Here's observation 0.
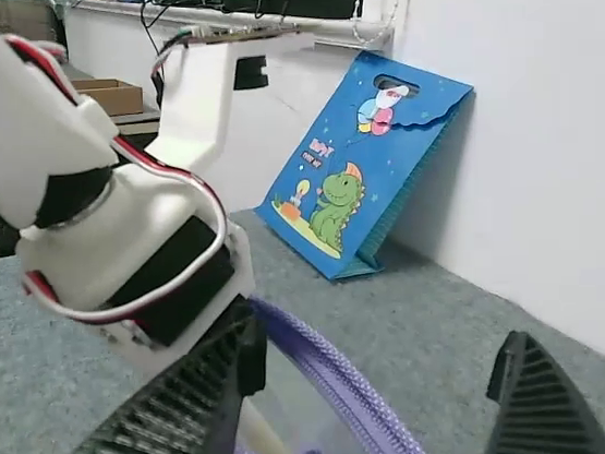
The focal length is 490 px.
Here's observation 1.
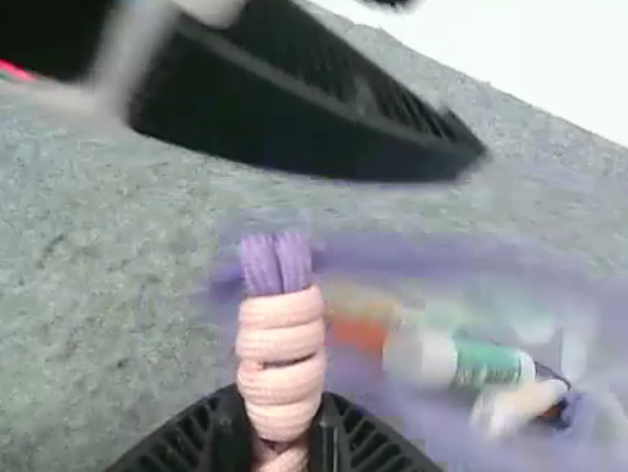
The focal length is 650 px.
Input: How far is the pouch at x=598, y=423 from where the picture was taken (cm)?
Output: 31.5 centimetres.
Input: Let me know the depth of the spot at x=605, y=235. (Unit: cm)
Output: 42.1 centimetres.
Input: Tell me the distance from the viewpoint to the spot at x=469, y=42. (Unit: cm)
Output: 54.6 centimetres.
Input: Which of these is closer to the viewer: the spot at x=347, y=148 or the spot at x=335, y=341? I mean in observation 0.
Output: The spot at x=335, y=341.
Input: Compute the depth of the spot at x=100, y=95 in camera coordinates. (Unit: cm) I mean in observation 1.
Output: 10.7 centimetres.
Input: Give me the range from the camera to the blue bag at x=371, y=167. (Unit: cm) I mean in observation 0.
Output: 57.3 centimetres.
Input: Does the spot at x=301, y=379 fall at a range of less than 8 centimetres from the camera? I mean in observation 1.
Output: No.
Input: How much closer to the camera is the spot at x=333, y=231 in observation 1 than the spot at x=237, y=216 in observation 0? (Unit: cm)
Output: 31.5 centimetres.
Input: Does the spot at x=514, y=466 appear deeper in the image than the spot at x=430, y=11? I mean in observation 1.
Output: No.
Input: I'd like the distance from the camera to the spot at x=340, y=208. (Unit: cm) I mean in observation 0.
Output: 58.6 centimetres.
